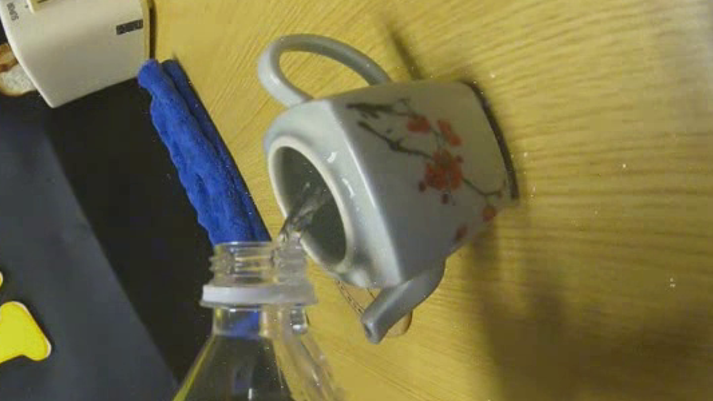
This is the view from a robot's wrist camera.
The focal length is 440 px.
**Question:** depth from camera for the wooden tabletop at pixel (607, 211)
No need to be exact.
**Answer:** 103 mm

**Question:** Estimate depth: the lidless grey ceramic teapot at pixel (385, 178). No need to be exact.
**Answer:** 96 mm

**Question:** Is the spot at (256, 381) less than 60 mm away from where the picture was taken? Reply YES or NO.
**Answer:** NO

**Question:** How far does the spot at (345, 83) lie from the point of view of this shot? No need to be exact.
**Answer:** 176 mm

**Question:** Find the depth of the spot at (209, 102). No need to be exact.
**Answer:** 346 mm

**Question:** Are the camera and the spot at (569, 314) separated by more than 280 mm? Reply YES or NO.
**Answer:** NO

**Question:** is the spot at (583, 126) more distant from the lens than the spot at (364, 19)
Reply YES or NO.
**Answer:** NO

